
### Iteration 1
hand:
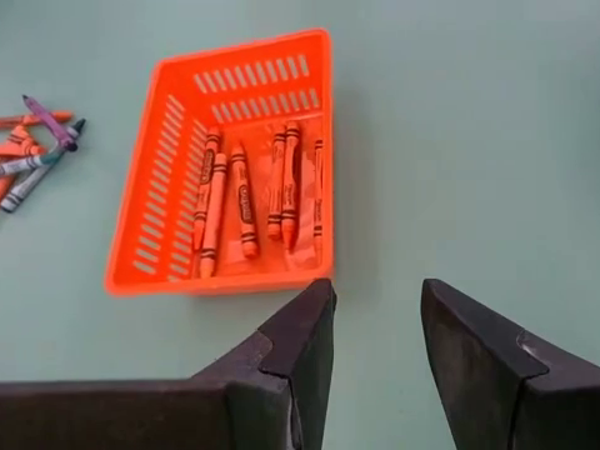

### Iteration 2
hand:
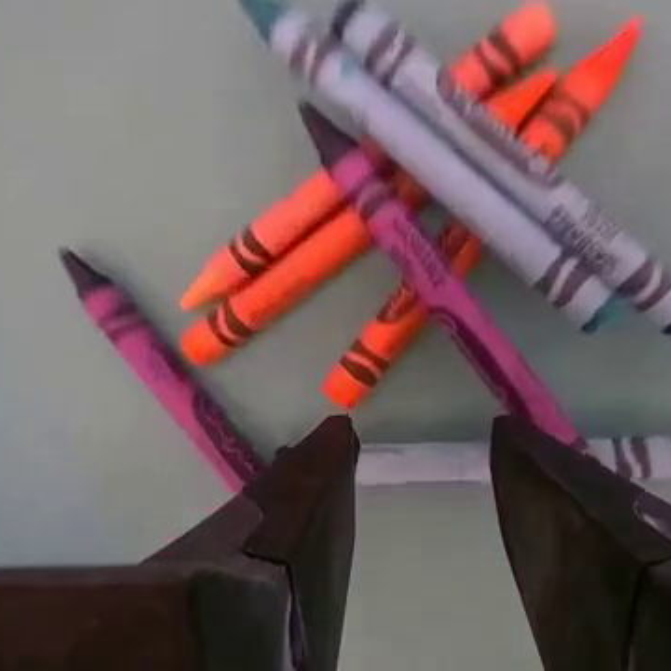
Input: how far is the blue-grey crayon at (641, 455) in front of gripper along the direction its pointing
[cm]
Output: 0.6 cm
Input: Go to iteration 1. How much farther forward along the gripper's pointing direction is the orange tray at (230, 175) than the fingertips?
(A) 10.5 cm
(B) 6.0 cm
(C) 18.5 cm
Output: C
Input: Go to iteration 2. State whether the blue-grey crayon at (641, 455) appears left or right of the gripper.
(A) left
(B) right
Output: B
